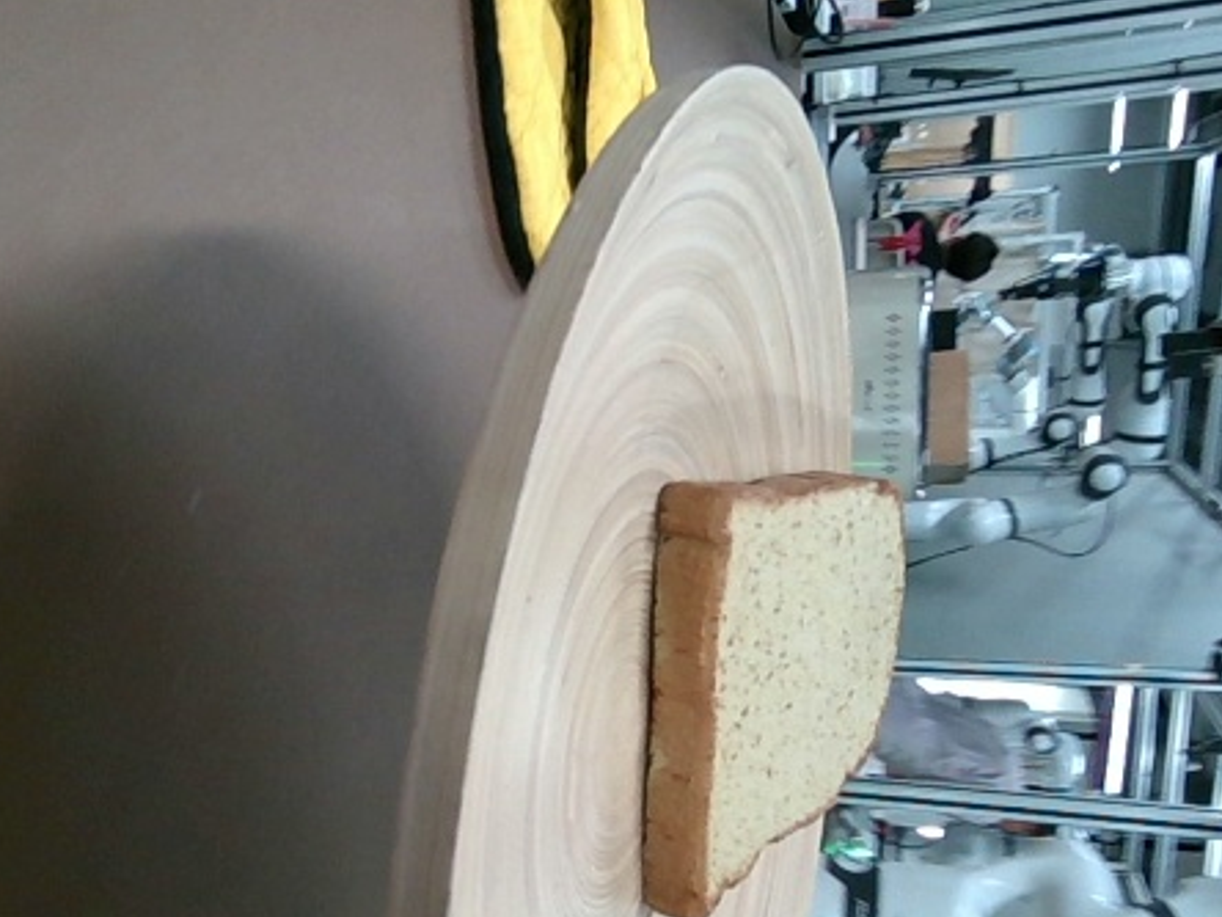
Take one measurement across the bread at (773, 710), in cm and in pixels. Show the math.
True size ≈ 9.9 cm
Edge pixels: (767, 842), (784, 476)
Apparent size = √((784 − 767)² + (842 − 476)²) = 366 px
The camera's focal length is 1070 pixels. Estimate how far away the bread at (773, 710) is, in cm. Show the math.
Distance from the camera = focal length × true size / apparent size = 1070 × 9.9 / 366 = 28.9 cm
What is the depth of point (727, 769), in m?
0.268
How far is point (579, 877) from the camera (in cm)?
23.6
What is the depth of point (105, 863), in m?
0.229
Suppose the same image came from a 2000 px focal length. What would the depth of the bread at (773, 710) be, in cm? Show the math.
Distance from the camera = focal length × true size / apparent size = 2000 × 9.9 / 366 = 54.1 cm
